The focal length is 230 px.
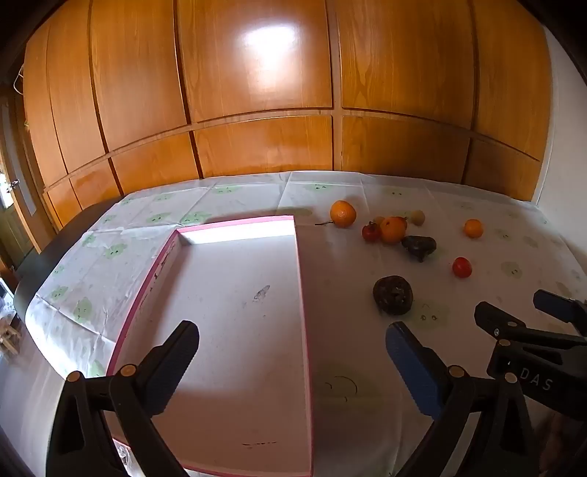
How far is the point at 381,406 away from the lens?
0.144 m

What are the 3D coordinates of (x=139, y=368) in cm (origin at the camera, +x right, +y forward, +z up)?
(-5.4, 5.9, -4.0)

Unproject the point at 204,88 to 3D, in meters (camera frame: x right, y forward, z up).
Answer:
(-0.220, 0.418, 0.420)

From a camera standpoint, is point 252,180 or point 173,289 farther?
point 252,180

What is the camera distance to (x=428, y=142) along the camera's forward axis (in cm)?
44.2

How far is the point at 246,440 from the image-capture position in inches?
5.08

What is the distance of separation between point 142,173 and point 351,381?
2.569 ft

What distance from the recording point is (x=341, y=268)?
272mm

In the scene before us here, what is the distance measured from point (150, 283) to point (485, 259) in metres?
0.491

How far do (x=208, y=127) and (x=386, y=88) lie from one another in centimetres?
45.3

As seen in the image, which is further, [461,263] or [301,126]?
[301,126]

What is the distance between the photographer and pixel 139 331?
202mm

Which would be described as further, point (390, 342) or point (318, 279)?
point (318, 279)

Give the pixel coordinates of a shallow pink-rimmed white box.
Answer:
[295,279]

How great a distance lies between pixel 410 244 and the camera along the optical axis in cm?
27.2

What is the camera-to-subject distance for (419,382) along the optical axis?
0.063 meters

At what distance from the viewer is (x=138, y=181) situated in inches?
23.83

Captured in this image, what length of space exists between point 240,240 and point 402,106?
1.566 ft
